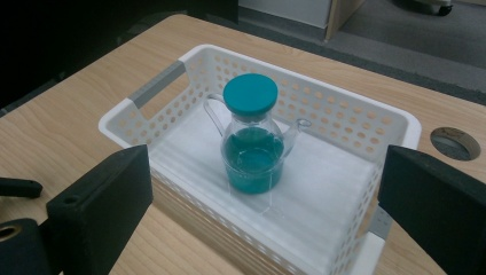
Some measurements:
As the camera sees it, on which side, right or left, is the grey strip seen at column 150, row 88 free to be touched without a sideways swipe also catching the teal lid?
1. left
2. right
1. left
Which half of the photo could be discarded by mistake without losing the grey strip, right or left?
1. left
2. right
2. right
